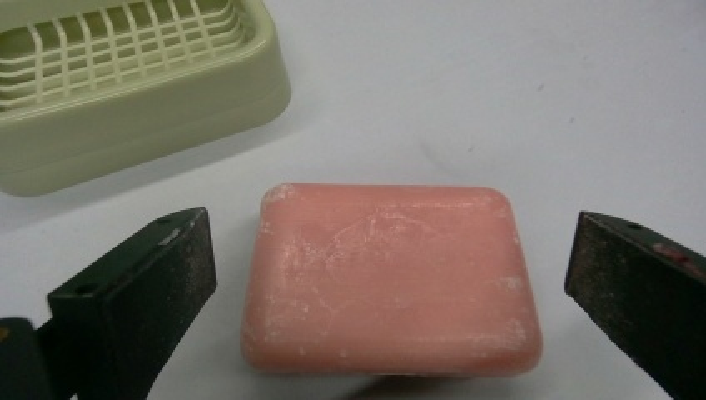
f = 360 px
I'm trying to figure out how much farther back point <84, 237> is than point <285, 220>. Any idea? Looks like 3 cm.
The dish at <125, 85> — depth? The dish at <125, 85> sits about 12 cm away.
Please tell me the depth of point <277, 102> as seen from the camera. Roughly 15 cm.
